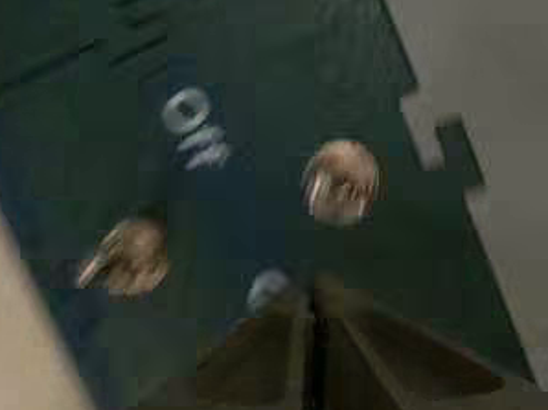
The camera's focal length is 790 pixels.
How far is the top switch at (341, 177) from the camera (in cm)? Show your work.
Real size ≈ 1.9 cm
Edges: (341, 140), (341, 225)
Apparent size = 225 − 140 = 85 px
Distance from the camera = focal length × real size ÷ apparent size = 790 × 1.9 ÷ 85 = 17.7 cm
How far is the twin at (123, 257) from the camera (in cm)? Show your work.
Real size ≈ 1.9 cm
Edges: (123, 219), (123, 296)
Apparent size = 296 − 219 = 77 px
Distance from the camera = focal length × real size ÷ apparent size = 790 × 1.9 ÷ 77 = 19.5 cm
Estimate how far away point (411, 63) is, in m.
0.165
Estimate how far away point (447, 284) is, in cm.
17.4
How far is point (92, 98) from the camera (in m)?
0.181
